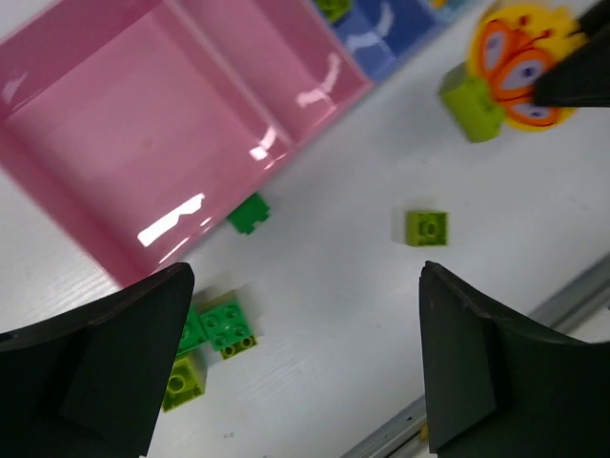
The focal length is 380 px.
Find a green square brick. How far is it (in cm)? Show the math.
Position in the image: (225, 323)
Edges: (207, 334), (244, 315)
Size in pixels = sqrt((244 - 207)**2 + (334 - 315)**2) = 42 px
True size ~ 3.1 cm
Depth = focal length * true size / size in pixels = 380 * 3.1 / 42 = 28.0 cm
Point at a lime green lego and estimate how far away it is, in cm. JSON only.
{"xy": [462, 93], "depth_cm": 18.4}
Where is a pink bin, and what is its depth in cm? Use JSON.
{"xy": [151, 112], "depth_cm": 30.3}
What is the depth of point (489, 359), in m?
0.078
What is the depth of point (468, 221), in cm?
37.0
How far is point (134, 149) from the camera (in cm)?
30.2
